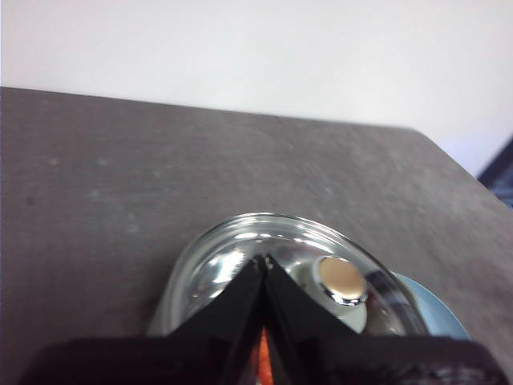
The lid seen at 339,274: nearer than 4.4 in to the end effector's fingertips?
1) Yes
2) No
2
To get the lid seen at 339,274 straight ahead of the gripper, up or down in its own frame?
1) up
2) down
2
